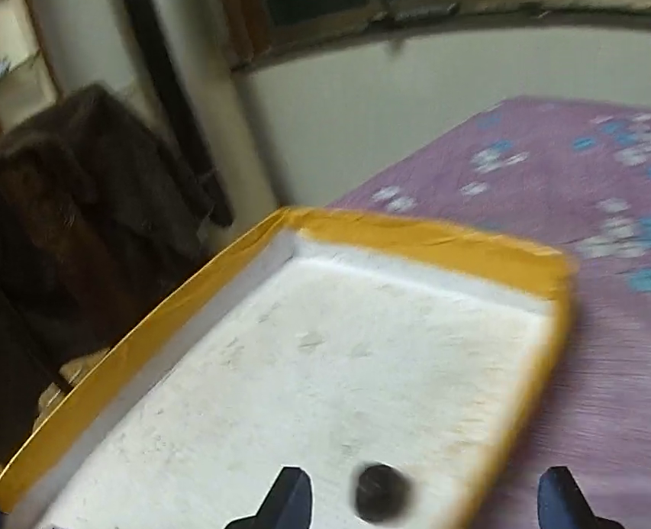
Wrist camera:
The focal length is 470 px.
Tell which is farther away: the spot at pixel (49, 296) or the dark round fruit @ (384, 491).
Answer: The spot at pixel (49, 296)
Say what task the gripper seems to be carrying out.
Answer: Picking up or placing a small object
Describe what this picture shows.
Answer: A gripper's two dark fingertips reach over a shallow white tray with a yellow rim holding a dark round object, beside a purple floral cloth in a room.
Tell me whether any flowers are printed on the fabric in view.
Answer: Yes, white and blue ones
